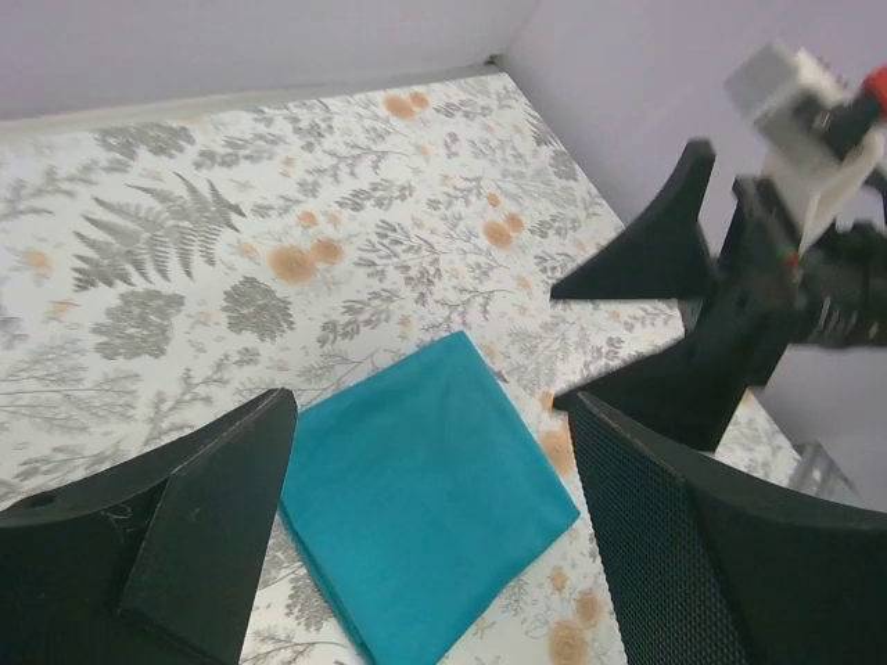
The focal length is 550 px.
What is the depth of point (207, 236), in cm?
46.9
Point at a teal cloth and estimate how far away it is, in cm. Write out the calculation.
Position in the image: (423, 495)
Endpoints: (349, 388), (485, 609)
Size in pixels = √((485 - 349)² + (609 - 388)²) = 259 px
Real size ≈ 20.3 cm
Depth = focal length × real size / size in pixels = 550 × 20.3 / 259 = 43.1 cm
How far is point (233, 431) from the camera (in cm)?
11.0
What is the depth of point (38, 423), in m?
0.351
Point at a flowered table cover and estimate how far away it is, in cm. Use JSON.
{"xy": [198, 263], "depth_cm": 45.4}
